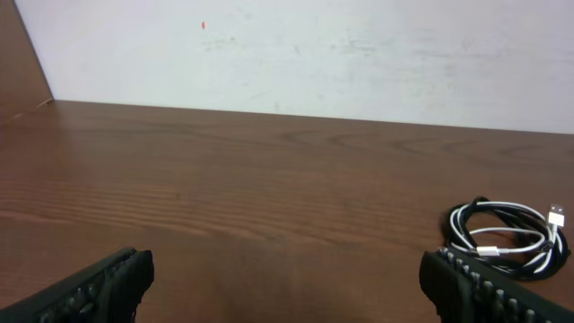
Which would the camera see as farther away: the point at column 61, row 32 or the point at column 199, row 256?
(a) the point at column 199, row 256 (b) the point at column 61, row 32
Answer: b
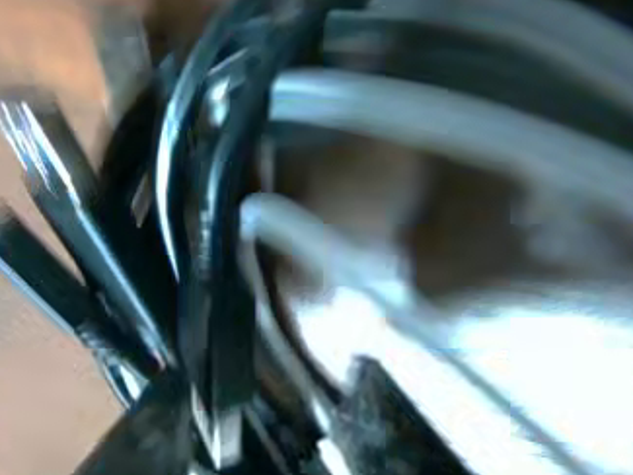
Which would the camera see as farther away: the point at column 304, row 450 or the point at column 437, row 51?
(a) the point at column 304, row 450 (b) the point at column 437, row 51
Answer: a
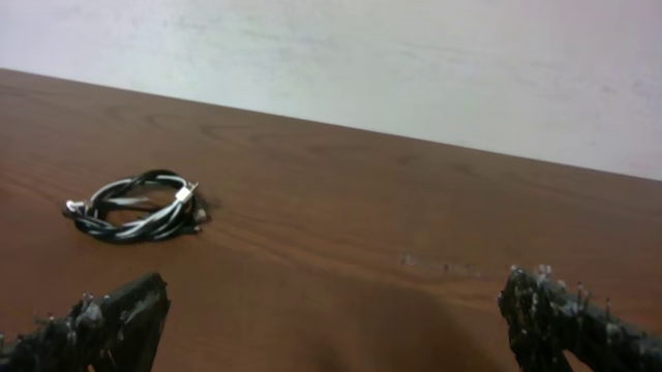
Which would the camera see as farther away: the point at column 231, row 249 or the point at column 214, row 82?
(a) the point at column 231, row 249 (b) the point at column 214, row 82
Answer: b
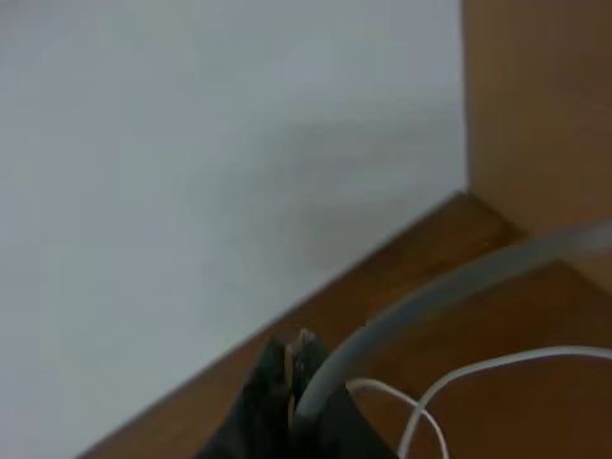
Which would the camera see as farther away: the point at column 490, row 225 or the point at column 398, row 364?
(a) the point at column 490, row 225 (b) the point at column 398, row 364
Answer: a
